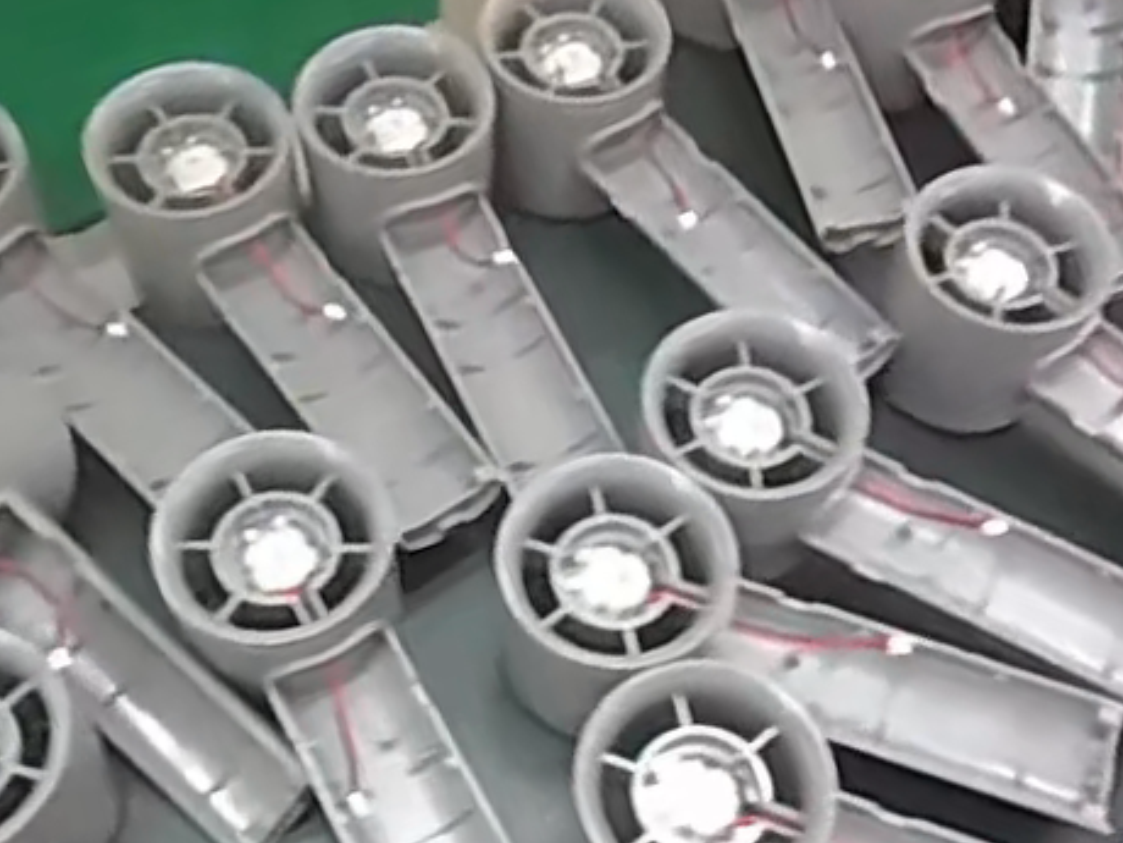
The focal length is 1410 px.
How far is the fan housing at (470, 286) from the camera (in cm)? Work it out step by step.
Edges: (360, 29), (521, 483)
Actual size ≈ 14.1 cm
Size in the image = √((521 - 360)² + (483 - 29)²) = 482 px
Depth = focal length · actual size / size in the image = 1410 · 14.1 / 482 = 41.2 cm
